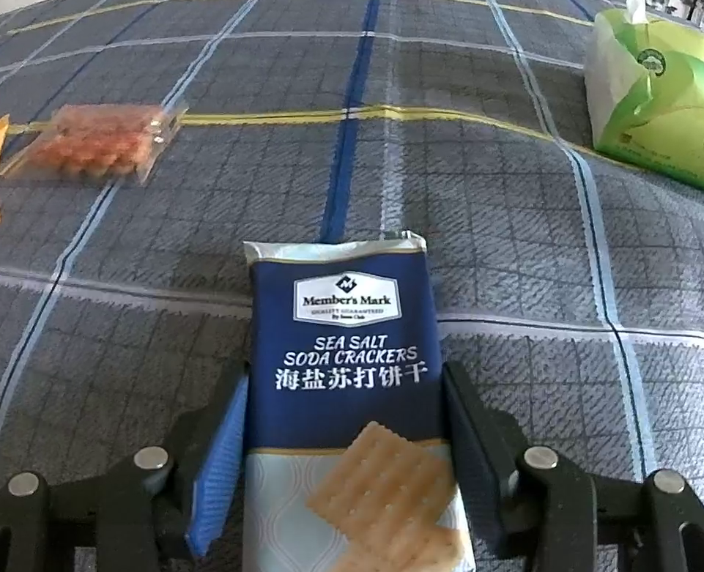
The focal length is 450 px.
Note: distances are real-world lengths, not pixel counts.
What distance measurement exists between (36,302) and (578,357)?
0.639 feet

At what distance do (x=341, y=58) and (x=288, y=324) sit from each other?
0.195 metres

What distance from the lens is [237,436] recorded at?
9.6 centimetres

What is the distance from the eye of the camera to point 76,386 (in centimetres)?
12.5

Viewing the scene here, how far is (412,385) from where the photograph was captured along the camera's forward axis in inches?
4.28

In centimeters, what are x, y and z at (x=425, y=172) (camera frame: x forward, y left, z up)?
(17.9, -3.0, 4.6)

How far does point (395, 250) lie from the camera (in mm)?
133

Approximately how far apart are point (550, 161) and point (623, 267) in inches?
2.24

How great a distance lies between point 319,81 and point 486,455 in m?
0.211

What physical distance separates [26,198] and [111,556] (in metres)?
0.197

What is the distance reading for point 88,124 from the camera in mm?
182

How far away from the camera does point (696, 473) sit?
10.4 cm

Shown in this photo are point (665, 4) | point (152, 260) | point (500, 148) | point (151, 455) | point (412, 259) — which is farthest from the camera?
point (665, 4)

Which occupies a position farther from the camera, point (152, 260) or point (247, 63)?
point (247, 63)

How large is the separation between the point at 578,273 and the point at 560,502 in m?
0.104

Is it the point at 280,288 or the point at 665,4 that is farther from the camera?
the point at 665,4

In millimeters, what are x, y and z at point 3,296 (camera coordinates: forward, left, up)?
(144, 143, -7)

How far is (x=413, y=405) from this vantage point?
106 mm

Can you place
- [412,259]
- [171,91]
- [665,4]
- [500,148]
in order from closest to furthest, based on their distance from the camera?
[412,259]
[500,148]
[171,91]
[665,4]

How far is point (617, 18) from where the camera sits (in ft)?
0.581

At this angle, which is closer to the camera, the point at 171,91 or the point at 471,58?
the point at 171,91

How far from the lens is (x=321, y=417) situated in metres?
0.104

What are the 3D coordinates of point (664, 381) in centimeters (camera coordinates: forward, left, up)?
(12.3, -10.5, -3.4)
